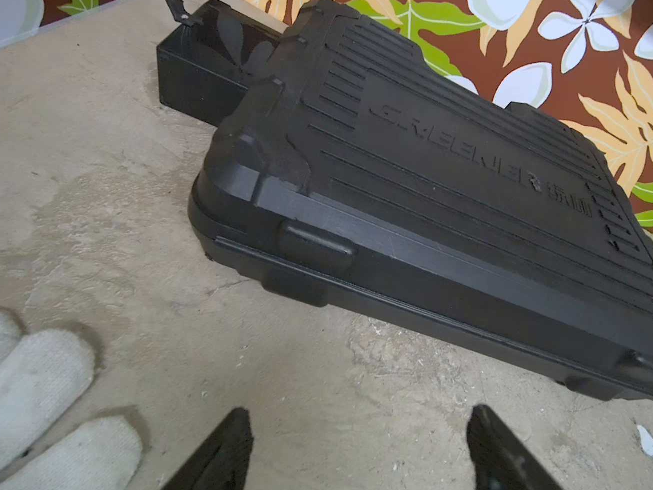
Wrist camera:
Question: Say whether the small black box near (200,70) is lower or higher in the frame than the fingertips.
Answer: higher

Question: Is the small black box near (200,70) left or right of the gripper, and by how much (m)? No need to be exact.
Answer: 0.12 m to the left

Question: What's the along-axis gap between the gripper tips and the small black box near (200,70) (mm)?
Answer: about 209 mm

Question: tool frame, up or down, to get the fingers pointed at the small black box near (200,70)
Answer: up

